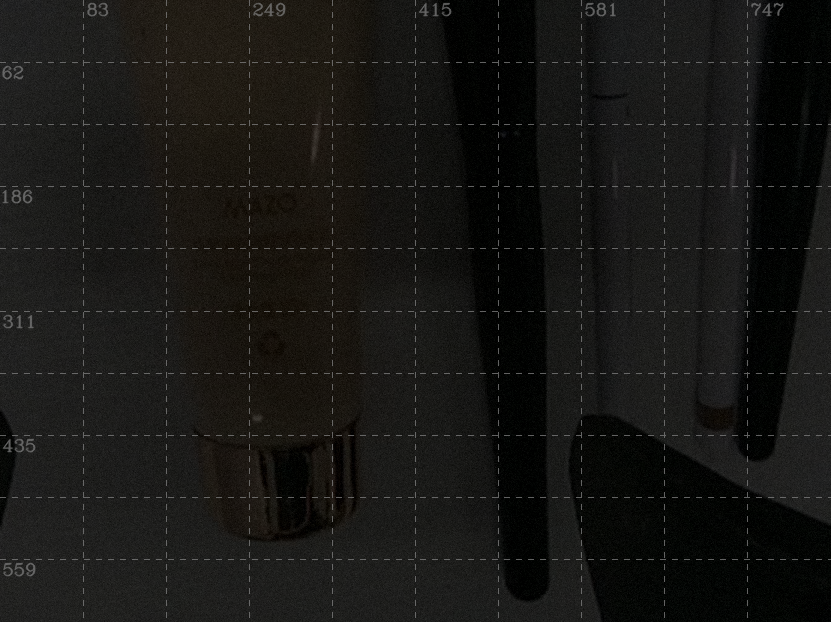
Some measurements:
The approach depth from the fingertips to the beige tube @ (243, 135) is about 4.6 cm.
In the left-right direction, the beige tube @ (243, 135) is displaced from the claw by 0.8 cm left.
